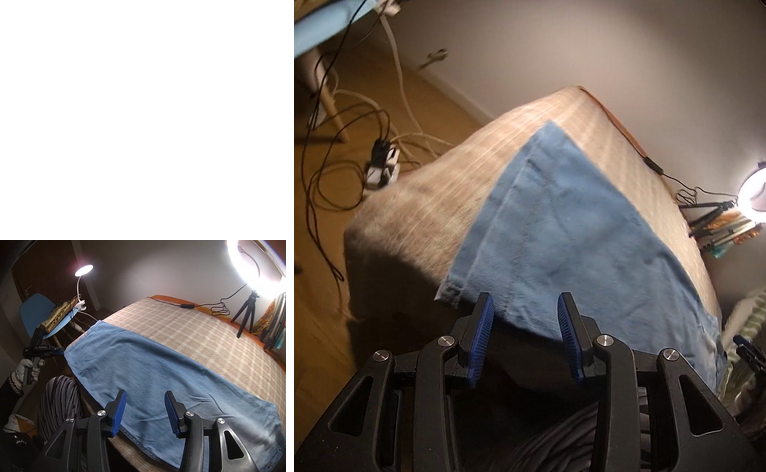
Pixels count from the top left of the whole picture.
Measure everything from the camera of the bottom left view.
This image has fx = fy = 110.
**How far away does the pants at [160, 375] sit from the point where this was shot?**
25.4 cm

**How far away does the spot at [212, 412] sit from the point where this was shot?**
17.9 cm

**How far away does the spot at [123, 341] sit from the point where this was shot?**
34.3 cm

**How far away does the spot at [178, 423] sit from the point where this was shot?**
6.8 cm

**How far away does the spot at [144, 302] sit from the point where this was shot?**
53.7 cm

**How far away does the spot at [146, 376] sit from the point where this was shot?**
25.8 cm

